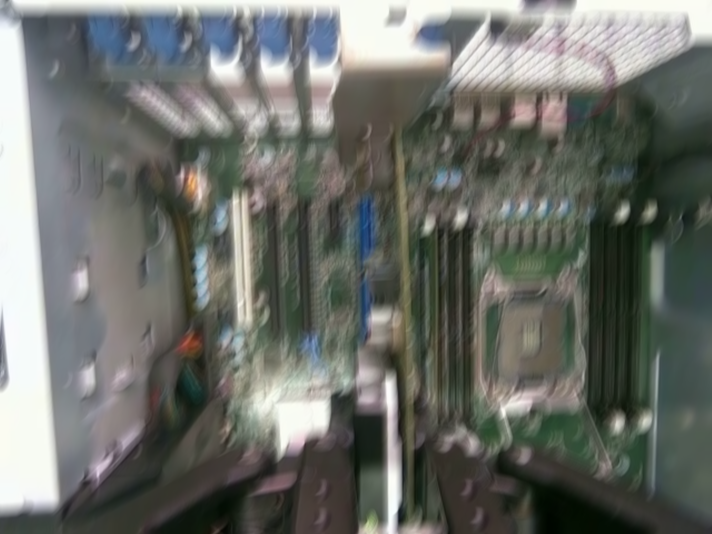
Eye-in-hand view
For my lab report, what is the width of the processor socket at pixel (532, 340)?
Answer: 7.5 cm.
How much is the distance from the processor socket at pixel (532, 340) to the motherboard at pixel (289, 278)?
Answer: 17.6 cm.
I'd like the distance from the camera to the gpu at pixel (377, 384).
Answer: 12.5 cm.
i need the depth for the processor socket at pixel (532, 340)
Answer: 31.0 cm.
